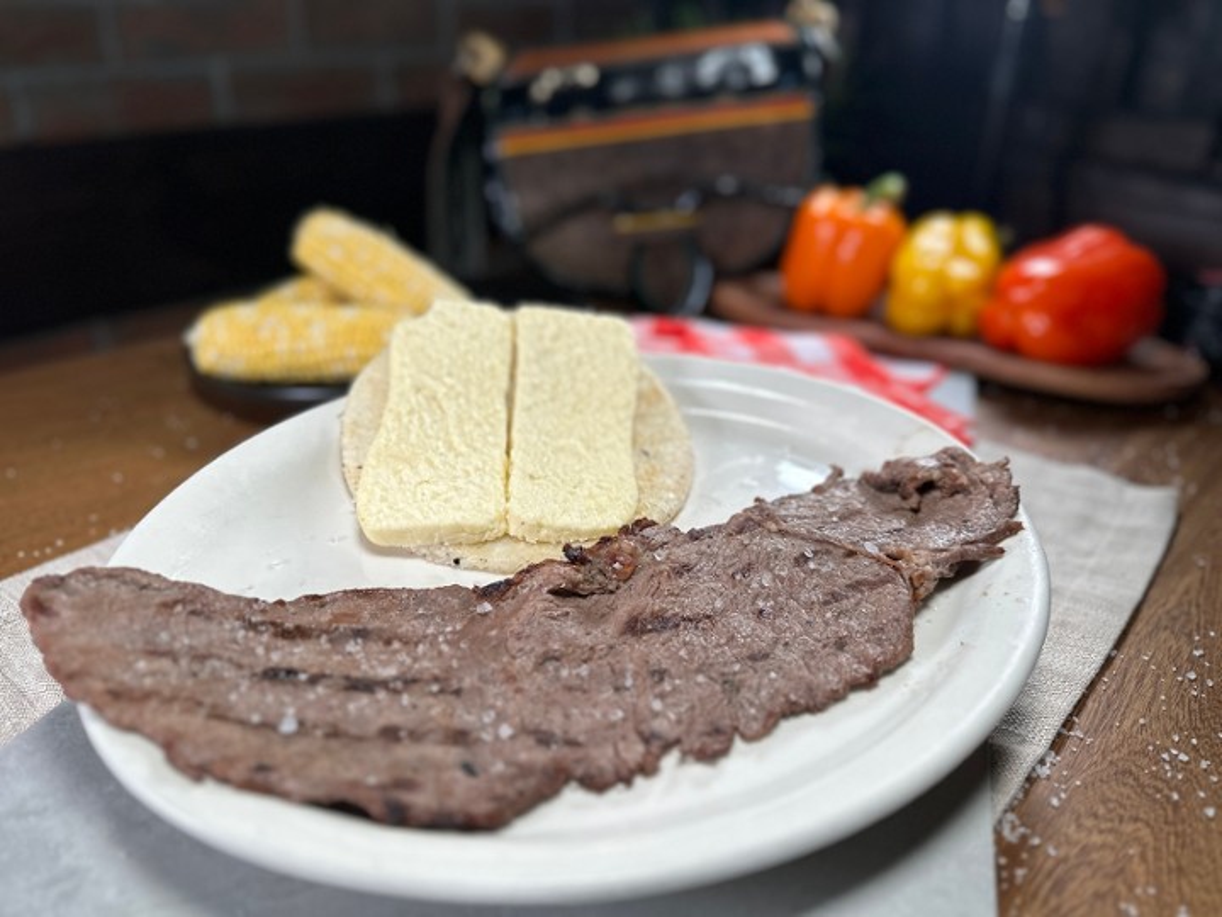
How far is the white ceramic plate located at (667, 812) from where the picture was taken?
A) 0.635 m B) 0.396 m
B
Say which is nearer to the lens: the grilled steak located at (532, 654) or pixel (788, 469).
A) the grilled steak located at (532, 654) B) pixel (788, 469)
A
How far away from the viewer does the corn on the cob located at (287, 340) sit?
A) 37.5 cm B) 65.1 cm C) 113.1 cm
B
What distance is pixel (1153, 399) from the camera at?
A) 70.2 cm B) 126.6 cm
A
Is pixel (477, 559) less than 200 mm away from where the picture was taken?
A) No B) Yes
A
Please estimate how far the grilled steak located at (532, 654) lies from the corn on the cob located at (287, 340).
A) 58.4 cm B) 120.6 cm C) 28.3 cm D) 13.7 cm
C
